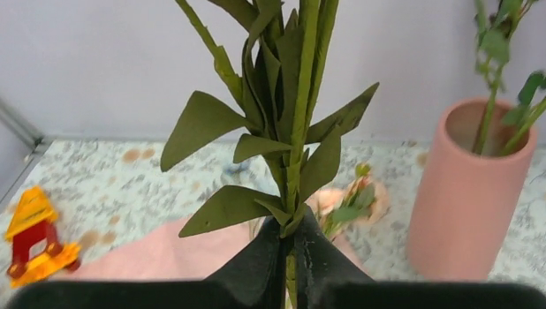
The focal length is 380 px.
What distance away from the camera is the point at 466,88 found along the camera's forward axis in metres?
0.596

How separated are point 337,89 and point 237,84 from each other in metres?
0.559

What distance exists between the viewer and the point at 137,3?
0.612 metres

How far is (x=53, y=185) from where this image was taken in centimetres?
83.9

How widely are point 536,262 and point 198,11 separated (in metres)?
0.622

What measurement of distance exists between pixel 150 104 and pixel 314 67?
73.6cm

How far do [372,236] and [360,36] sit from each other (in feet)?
1.019

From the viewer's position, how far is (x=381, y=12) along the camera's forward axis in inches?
21.07

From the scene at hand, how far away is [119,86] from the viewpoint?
30.31 inches

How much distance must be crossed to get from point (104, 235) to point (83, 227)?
0.057m

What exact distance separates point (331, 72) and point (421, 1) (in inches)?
6.93

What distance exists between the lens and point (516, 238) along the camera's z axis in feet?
1.790

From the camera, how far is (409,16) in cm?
52.9

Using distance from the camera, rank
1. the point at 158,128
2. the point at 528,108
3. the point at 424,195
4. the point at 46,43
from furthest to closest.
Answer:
the point at 158,128 > the point at 46,43 > the point at 424,195 > the point at 528,108

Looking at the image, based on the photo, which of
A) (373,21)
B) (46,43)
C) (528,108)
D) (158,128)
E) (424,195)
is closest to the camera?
(528,108)

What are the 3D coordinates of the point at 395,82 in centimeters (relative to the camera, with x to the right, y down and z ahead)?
(20.0, -11.8, 61.8)

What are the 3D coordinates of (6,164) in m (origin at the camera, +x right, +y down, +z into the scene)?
(-0.632, 0.025, 0.935)

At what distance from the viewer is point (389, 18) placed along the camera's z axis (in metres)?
0.538

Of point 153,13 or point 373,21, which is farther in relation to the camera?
point 153,13

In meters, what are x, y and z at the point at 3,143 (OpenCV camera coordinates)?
(-0.632, -0.025, 0.927)

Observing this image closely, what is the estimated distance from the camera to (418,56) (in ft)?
1.880

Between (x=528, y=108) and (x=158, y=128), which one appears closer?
(x=528, y=108)
